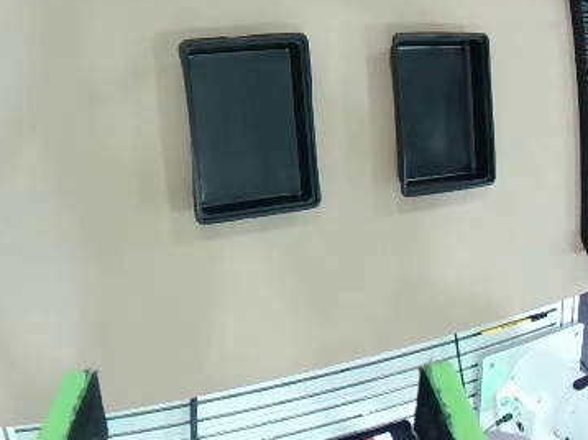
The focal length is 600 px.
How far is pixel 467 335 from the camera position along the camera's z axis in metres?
0.95

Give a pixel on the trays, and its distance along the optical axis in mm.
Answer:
[252,125], 634 mm

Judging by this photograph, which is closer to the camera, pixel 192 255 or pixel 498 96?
pixel 192 255

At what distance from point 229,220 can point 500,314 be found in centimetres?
43.0

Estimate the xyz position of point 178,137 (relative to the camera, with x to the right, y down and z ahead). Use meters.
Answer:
(-0.122, -0.087, 0.612)

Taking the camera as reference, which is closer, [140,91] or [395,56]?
[140,91]

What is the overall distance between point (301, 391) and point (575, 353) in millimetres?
564

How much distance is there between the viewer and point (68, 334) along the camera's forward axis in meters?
0.61

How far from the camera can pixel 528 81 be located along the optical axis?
74.9 cm

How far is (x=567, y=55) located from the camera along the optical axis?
767 millimetres

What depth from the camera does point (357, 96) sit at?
26.41 inches

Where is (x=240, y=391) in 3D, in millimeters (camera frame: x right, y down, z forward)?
(-76, 252, 841)

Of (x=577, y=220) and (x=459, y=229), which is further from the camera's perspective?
(x=577, y=220)

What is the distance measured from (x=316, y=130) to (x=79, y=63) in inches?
10.62

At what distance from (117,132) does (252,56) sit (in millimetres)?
165

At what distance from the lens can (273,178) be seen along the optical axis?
0.65 metres

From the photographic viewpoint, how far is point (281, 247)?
67.4cm

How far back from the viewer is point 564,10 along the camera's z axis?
752 millimetres
